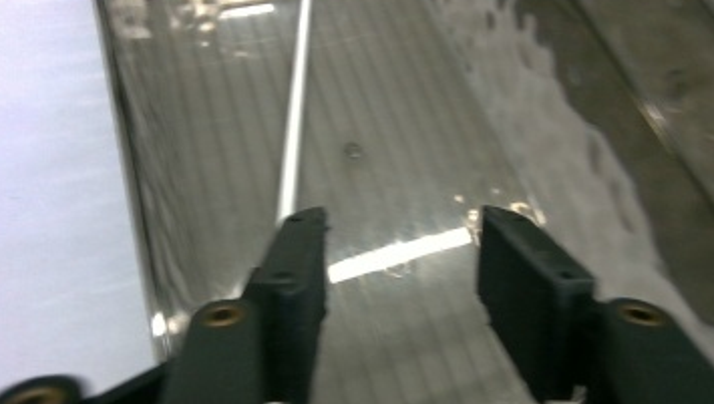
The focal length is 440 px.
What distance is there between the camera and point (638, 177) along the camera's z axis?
0.198 m

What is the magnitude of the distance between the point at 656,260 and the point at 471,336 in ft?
0.328

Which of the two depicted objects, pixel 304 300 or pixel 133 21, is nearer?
pixel 304 300

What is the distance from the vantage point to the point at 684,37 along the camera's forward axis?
0.170 metres

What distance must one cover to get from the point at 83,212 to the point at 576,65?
0.224 metres

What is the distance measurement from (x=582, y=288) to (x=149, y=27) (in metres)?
0.226

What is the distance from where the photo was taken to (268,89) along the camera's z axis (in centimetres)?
21.1

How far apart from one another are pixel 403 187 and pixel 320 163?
0.039 m

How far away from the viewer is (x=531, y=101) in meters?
0.203

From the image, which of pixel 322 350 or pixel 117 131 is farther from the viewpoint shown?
pixel 117 131

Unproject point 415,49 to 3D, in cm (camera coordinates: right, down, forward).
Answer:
(3.1, -8.1, 23.3)

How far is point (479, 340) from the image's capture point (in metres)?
0.174

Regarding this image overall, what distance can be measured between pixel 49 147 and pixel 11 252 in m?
0.046

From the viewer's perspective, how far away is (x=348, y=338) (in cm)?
16.7

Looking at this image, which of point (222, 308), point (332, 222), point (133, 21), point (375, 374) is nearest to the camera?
point (222, 308)

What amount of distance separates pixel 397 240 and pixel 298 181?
0.050 m

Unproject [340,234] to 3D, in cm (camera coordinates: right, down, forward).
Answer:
(-0.7, 1.4, 18.5)

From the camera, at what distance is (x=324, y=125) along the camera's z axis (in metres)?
0.206

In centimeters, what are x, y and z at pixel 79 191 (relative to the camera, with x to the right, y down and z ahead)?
(-11.3, -0.4, 18.0)

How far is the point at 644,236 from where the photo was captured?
7.77 inches

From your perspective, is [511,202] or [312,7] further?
[312,7]

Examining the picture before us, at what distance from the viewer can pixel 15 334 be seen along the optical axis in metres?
0.155

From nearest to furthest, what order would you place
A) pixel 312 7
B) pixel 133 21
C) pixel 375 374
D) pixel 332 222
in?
pixel 375 374, pixel 332 222, pixel 133 21, pixel 312 7
